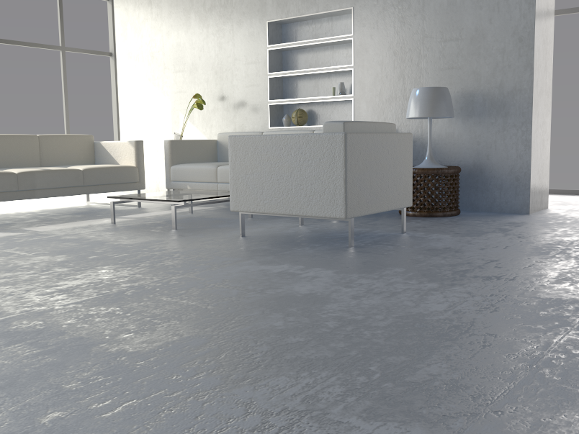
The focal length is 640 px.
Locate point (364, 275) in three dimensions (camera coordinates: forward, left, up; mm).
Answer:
(2621, -306, -240)

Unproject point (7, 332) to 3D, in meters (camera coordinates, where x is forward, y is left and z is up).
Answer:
(1.89, 0.83, -0.34)

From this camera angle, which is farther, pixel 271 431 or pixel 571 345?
pixel 571 345

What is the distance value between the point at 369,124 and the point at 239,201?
85 centimetres

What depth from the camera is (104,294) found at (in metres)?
2.36

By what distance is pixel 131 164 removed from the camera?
5.73m

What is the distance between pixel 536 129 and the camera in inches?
184

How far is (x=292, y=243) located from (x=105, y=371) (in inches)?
78.7

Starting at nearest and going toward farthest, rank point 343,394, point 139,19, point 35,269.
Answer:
point 343,394, point 35,269, point 139,19

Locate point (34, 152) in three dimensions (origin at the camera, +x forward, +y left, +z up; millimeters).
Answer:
(5528, 2202, 559)

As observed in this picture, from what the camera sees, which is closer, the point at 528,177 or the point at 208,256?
the point at 208,256

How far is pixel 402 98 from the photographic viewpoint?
518 cm

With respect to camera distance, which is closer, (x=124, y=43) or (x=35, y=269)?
(x=35, y=269)

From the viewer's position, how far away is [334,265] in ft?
9.34

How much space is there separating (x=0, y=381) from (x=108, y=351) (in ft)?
0.93

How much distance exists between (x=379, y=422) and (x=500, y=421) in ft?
0.77

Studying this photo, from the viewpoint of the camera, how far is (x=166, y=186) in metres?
5.77

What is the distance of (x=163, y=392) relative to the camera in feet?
4.64

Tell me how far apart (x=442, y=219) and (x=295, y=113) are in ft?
6.66

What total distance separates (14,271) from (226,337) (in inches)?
57.4

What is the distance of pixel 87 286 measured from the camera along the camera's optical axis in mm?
2497

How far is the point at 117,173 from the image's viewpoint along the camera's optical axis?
550cm

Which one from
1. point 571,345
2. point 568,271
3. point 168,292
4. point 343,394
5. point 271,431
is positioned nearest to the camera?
point 271,431
